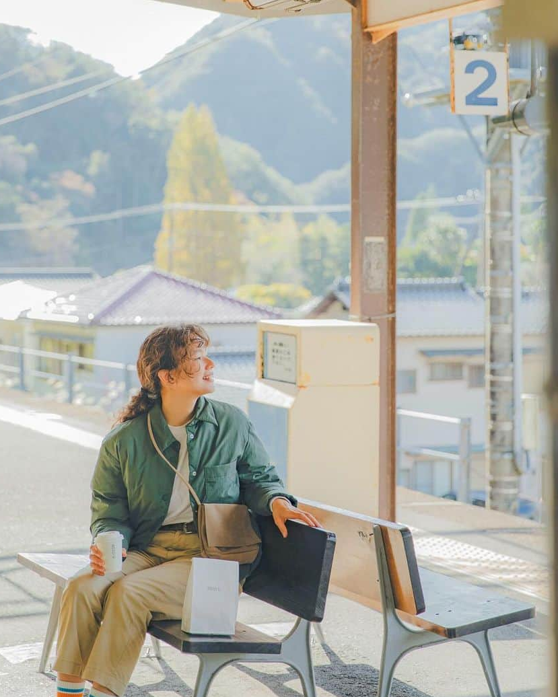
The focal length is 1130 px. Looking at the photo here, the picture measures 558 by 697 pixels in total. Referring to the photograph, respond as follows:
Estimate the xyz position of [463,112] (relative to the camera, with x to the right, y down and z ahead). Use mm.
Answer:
(1163, -1488, 7109)

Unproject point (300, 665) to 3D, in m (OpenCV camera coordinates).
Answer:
(0.06, 0.97, 3.47)

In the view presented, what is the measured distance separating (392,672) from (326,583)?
1.29ft

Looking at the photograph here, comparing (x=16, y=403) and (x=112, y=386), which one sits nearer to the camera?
(x=16, y=403)

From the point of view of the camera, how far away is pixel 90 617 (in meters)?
3.36

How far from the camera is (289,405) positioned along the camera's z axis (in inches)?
216

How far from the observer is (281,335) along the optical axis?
5655 mm

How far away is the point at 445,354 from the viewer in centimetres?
3982

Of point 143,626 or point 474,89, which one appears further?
point 474,89

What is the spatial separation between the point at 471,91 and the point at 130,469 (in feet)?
15.5

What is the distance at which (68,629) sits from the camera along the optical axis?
3320 millimetres

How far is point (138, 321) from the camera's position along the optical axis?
1204 inches

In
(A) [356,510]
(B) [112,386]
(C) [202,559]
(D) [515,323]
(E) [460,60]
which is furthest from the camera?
(B) [112,386]

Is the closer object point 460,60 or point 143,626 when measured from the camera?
point 143,626

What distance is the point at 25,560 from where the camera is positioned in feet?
13.8

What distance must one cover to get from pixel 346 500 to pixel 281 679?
150cm

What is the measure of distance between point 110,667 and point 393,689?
1.35 metres

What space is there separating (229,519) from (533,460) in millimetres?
10875

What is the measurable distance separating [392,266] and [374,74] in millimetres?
1039

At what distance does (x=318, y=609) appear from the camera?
339 centimetres

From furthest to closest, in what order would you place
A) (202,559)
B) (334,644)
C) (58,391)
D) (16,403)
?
(58,391), (16,403), (334,644), (202,559)

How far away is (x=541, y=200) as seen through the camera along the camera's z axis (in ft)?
2.64

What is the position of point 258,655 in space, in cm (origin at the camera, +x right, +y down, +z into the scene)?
(-6, 89, 330)
